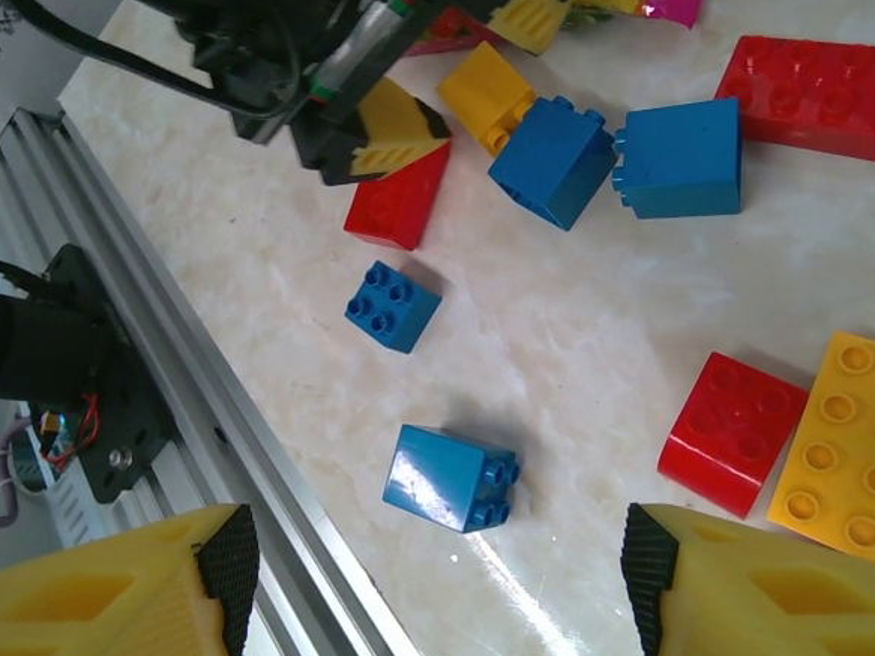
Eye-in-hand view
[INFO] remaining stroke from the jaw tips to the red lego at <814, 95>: 14.7 cm
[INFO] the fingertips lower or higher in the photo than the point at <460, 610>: higher
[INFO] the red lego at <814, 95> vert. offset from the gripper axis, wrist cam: up by 5.2 cm
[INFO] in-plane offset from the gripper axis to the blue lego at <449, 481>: right by 0.4 cm; down by 8.2 cm
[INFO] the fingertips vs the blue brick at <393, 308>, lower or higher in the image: lower
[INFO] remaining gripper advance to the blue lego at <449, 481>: 10.4 cm
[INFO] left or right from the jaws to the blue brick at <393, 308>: left
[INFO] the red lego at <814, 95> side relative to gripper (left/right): right
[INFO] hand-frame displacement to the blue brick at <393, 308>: left by 2.0 cm; down by 4.4 cm; forward by 17.4 cm
